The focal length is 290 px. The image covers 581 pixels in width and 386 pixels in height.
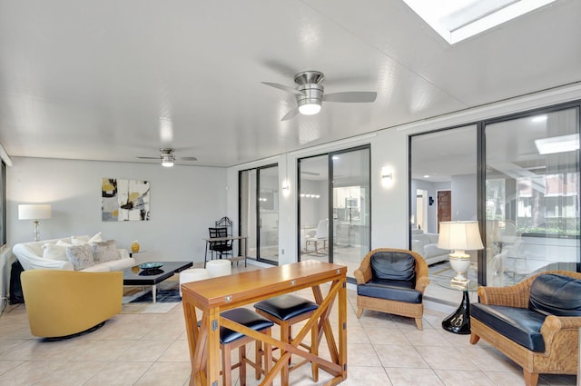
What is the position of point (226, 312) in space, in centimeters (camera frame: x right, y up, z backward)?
(-46, -87, -211)

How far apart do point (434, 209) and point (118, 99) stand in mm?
7459

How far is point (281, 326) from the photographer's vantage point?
2098 mm

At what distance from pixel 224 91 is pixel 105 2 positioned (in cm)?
133

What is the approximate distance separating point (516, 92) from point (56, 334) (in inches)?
213

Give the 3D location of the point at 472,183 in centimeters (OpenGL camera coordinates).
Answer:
(239, 13, -382)

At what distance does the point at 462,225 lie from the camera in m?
3.18

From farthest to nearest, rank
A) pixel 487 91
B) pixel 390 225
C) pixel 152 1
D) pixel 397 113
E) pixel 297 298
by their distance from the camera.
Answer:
1. pixel 390 225
2. pixel 397 113
3. pixel 487 91
4. pixel 297 298
5. pixel 152 1

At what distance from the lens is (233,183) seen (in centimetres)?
793

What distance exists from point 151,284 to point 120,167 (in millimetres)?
3851

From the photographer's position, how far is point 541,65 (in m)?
2.40

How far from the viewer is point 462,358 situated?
8.86 feet

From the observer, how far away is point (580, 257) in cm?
287

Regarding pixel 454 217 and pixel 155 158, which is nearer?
pixel 454 217

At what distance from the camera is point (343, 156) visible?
5230 millimetres

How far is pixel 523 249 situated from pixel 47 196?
329 inches

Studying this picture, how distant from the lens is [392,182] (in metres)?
4.30

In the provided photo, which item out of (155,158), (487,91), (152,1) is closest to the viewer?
(152,1)

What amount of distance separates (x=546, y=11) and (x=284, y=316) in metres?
2.52

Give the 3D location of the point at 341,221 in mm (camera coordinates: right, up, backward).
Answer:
(923, -506, -5242)

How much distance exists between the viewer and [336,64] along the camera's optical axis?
90.7 inches

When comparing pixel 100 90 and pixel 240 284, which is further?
pixel 100 90
